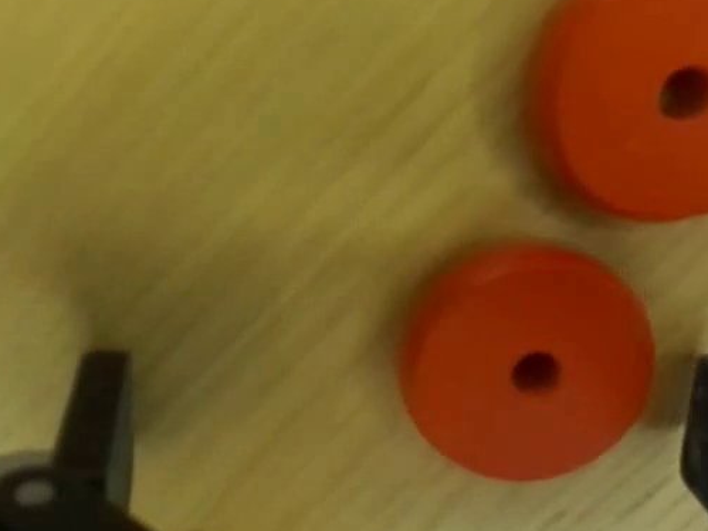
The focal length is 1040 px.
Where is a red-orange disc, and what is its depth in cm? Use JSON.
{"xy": [525, 341], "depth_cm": 14.8}
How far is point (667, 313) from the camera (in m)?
0.160
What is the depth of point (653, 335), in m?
0.162
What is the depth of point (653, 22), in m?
0.133
